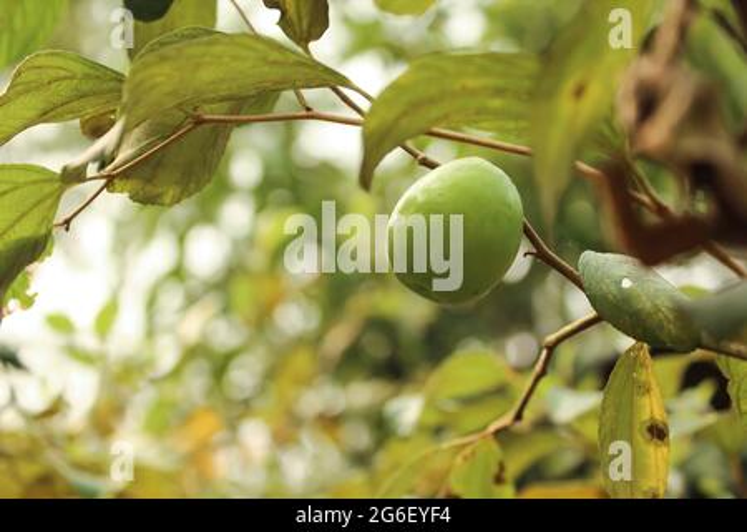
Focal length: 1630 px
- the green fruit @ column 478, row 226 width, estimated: 3.1 centimeters
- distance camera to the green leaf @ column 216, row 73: 39.1 centimeters
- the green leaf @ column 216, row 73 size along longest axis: 5.2 centimeters
